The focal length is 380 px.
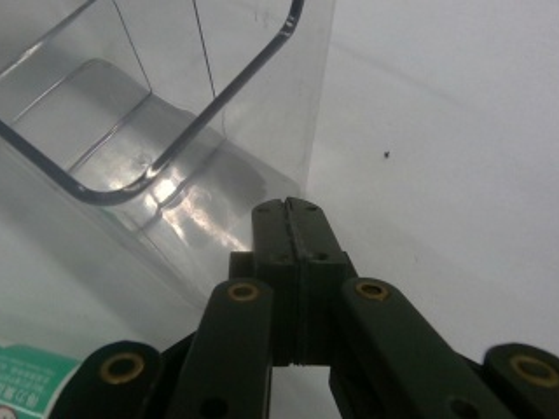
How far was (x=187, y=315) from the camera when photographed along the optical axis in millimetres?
128

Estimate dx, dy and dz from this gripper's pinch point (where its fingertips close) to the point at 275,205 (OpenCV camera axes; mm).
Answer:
(-1, -8, 1)

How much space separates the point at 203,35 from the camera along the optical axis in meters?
0.186

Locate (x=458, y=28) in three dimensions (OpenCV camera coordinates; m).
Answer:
(0.084, -0.085, 0.185)

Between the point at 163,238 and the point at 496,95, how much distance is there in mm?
151

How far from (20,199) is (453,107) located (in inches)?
7.23

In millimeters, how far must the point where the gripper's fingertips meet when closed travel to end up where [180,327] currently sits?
49

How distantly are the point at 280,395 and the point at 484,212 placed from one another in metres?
0.098

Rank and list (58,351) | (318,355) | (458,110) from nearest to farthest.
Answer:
(318,355), (58,351), (458,110)

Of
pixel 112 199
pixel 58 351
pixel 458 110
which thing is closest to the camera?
pixel 58 351

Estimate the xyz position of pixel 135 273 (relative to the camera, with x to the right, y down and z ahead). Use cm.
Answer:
(-5.2, 2.3, 13.4)

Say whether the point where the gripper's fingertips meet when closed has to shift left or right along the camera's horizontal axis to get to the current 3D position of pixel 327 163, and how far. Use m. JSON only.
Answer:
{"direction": "right", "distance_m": 0.019}

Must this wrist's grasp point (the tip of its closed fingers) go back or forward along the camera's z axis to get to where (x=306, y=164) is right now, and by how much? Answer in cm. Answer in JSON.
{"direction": "forward", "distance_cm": 4.0}

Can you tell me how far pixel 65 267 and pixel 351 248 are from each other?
10.5 centimetres

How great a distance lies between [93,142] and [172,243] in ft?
0.198

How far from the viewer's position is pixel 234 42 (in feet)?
0.605

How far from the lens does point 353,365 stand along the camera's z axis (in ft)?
0.223

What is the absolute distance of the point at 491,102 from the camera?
167mm

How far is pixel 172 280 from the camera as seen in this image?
0.133 m

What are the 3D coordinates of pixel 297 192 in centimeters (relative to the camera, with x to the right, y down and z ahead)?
(0.7, -0.6, 14.5)

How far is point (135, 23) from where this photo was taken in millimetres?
189

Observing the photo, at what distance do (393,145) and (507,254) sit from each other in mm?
56

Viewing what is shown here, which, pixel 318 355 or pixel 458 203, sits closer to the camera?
pixel 318 355

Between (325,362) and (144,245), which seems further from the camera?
(144,245)

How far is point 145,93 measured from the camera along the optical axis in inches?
6.69

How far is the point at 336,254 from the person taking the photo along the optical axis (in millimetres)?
82

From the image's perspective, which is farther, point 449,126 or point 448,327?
point 449,126
